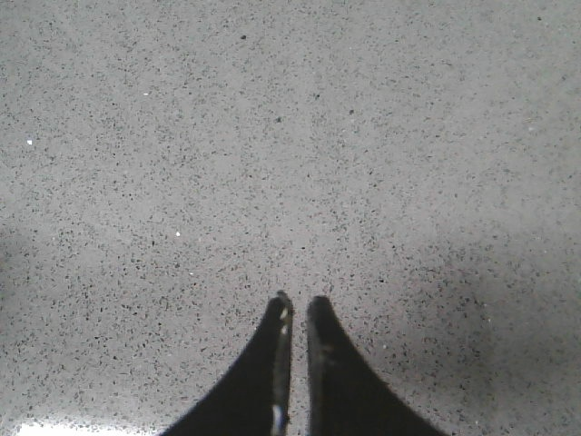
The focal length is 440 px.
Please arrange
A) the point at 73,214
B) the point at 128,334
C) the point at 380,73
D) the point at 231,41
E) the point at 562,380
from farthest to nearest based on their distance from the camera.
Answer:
1. the point at 231,41
2. the point at 380,73
3. the point at 73,214
4. the point at 128,334
5. the point at 562,380

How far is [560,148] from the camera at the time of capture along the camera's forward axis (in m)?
0.338

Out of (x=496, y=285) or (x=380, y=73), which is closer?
(x=496, y=285)

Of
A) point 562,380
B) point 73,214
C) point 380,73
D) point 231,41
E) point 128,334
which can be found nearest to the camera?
point 562,380

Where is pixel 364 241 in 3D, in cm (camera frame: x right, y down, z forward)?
(5.2, 2.4, 32.5)

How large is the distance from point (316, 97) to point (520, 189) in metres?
0.173

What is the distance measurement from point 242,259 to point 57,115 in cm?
21.2

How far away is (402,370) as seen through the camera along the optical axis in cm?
29.2

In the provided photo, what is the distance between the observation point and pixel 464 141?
0.347 m

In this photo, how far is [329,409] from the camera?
0.068 m

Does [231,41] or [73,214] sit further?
[231,41]

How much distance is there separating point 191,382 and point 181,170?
0.526ft

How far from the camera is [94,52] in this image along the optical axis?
409mm

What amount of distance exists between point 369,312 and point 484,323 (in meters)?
0.076

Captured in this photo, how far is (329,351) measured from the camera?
8.5 cm

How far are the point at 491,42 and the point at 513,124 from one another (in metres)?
0.080

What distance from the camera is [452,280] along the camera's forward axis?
310 millimetres

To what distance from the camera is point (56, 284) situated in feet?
1.091

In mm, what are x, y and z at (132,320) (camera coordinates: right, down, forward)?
(-115, 80, 318)

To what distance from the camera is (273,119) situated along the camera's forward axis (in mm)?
368

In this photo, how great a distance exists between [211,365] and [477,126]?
0.877 feet

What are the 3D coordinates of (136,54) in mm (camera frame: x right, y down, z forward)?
(-142, -139, 405)

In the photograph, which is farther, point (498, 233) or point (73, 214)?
point (73, 214)
